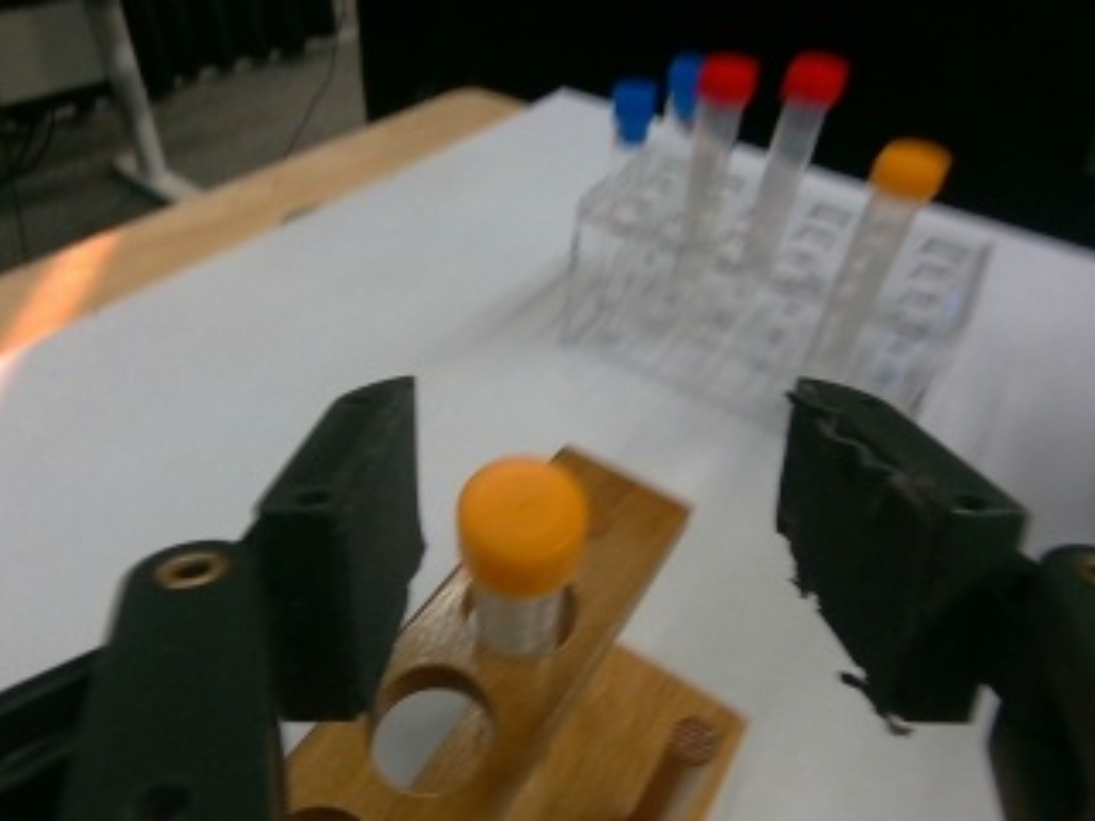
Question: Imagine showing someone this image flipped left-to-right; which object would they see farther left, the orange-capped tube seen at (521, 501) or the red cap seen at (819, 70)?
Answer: the red cap

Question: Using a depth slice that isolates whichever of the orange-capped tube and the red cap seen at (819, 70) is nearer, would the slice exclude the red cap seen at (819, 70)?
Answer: yes

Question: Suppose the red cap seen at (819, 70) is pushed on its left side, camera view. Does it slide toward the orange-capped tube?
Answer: no

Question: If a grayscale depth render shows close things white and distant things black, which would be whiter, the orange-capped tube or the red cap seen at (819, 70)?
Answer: the orange-capped tube

